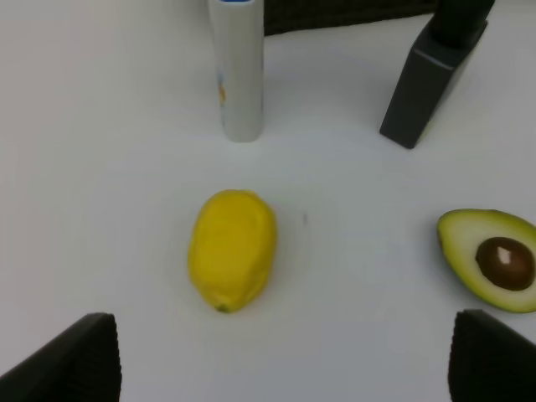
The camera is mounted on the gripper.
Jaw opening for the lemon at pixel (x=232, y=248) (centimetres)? 5.5
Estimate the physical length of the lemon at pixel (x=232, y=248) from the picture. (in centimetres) 8.1
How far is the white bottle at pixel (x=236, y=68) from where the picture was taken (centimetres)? 33.8
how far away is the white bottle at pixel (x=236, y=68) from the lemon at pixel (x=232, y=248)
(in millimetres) 119
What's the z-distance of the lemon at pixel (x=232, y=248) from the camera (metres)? 0.321
